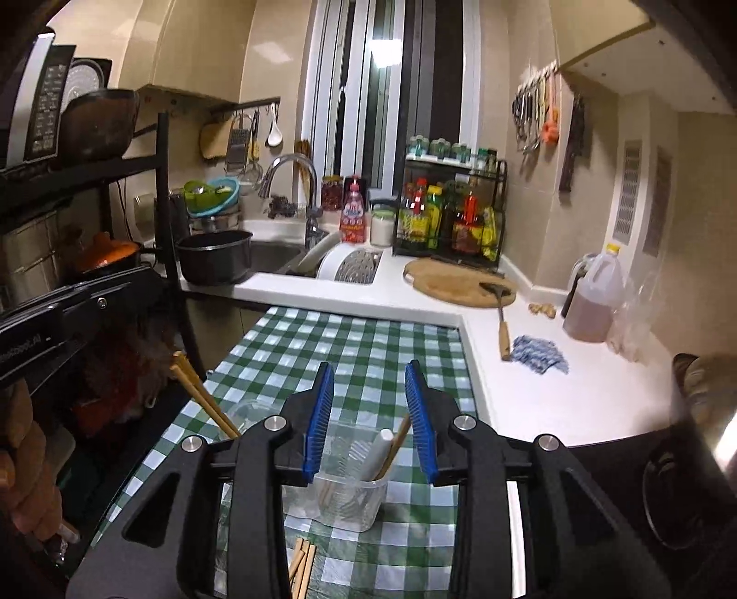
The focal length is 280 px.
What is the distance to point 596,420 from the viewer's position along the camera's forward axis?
12.95 inches

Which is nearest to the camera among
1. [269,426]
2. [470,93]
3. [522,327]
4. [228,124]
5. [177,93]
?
[269,426]

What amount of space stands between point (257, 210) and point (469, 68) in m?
1.182

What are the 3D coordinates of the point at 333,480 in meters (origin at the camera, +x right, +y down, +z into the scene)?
(-0.027, 0.141, 0.189)

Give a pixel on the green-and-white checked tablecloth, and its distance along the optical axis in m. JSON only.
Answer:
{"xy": [359, 341], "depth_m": 0.615}

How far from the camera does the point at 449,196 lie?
1008mm

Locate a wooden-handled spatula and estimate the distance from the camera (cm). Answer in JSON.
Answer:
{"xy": [501, 317], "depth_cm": 60.6}

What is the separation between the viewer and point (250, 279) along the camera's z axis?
75.6 centimetres

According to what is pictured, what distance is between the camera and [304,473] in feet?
0.210

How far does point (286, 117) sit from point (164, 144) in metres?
0.652

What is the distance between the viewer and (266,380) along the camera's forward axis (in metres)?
0.479

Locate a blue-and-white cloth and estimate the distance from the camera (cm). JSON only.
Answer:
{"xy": [539, 352], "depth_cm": 46.7}

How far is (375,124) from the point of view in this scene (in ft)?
3.547

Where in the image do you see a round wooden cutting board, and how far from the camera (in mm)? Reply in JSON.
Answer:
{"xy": [454, 276], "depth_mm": 832}

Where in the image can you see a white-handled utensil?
[376, 453]

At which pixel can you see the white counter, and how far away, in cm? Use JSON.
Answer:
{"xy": [529, 392], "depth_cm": 40.7}

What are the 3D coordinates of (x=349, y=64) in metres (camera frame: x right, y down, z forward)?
(-0.089, -1.091, 0.963)

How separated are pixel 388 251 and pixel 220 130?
100.3 centimetres

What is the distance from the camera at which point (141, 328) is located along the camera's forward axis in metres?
0.707

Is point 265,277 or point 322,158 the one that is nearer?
point 265,277

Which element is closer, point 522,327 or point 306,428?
point 306,428

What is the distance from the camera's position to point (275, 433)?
0.073 m

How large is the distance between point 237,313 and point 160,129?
1.923ft
